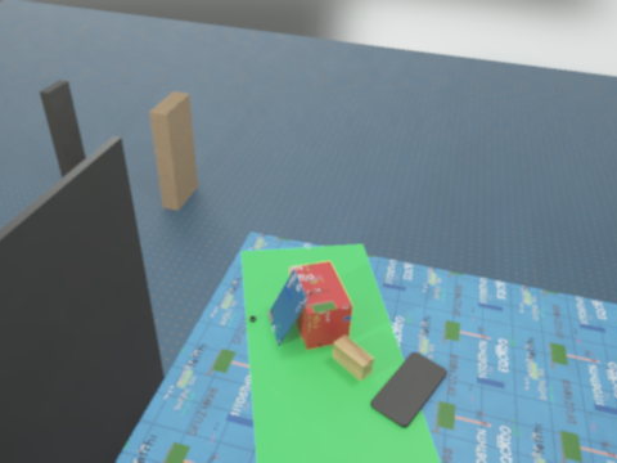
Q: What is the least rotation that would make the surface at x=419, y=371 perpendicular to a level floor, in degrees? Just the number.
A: 90
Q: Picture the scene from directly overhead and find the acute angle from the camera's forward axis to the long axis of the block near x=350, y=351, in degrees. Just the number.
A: 44
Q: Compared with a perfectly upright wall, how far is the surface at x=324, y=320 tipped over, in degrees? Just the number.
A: 0
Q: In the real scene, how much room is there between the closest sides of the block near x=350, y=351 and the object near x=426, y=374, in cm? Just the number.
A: 3
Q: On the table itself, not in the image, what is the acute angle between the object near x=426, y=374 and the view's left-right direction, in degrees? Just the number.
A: 52
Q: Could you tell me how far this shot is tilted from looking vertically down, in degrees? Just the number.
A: 53
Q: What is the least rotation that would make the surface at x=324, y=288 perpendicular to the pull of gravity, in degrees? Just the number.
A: 0
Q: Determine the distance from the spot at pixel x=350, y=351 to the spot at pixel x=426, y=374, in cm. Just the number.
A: 14
